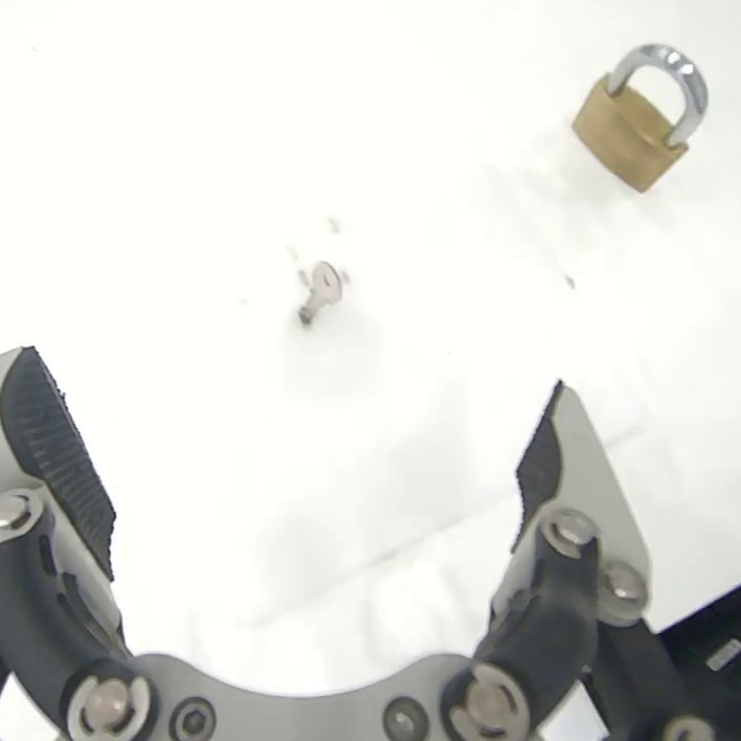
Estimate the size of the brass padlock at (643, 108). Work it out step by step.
Real span ≈ 4.2 cm
Edges: (609, 74), (686, 151)
Span in the image = sqrt((686 - 609)^2 + (151 - 74)^2) = 109 px
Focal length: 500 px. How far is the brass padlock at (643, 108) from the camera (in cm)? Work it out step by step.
Distance = focal length * real span / span in the image = 500 * 4.2 / 109 = 19.3 cm
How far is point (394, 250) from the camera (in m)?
0.23
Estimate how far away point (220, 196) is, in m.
0.25
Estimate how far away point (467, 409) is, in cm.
22.3
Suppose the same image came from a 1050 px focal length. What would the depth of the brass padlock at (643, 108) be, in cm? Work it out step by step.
Distance = focal length * real span / span in the image = 1050 * 4.2 / 109 = 40.5 cm
